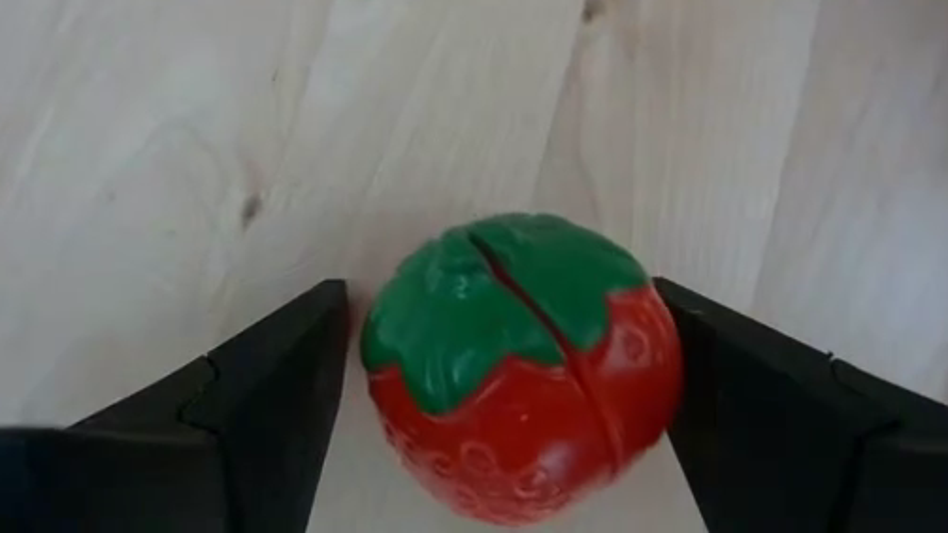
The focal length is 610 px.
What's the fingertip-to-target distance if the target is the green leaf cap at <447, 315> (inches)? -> 1.1 in
